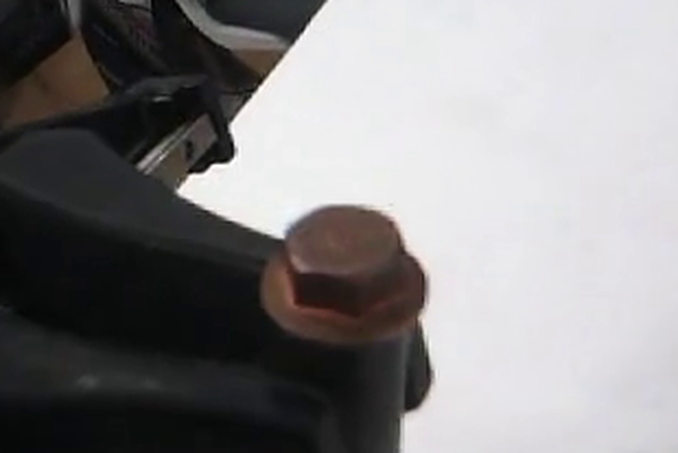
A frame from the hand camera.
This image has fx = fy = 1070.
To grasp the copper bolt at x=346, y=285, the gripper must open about 2.0 centimeters.
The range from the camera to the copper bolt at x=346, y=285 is 12.3 centimeters.
